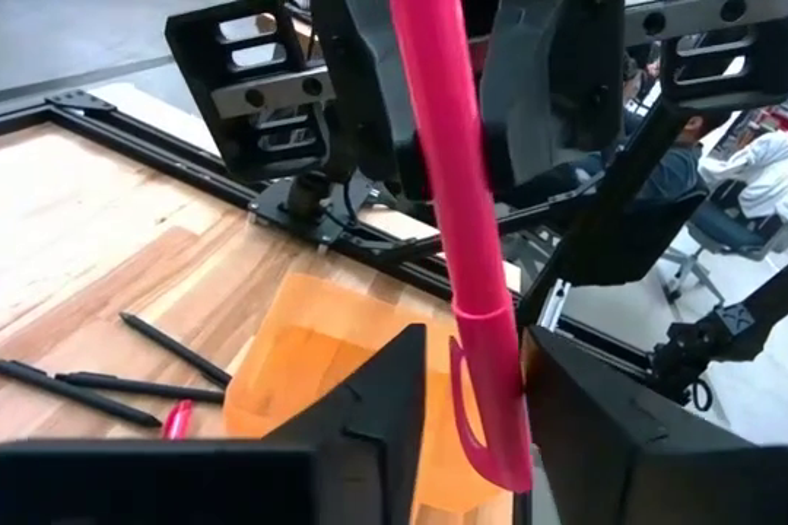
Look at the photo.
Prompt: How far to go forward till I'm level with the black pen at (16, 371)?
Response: roughly 23 cm

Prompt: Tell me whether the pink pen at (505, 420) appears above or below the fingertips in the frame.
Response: below

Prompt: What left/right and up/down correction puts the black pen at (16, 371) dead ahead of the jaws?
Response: left by 35 cm and down by 15 cm

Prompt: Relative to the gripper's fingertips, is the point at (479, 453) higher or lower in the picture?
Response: lower

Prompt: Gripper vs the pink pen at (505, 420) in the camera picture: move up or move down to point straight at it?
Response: down

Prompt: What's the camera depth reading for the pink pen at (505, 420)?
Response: roughly 11 cm

